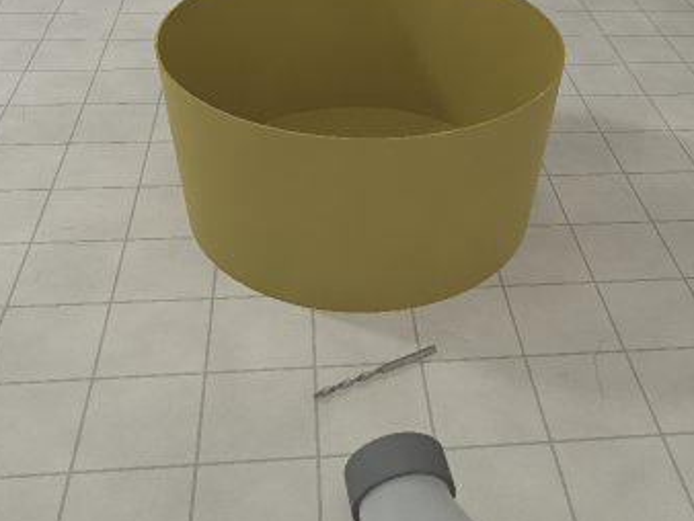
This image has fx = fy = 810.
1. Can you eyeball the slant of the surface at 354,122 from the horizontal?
0°.
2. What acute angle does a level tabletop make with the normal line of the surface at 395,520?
59°.
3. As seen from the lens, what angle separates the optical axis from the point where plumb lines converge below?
49°.
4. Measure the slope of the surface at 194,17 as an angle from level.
88°.
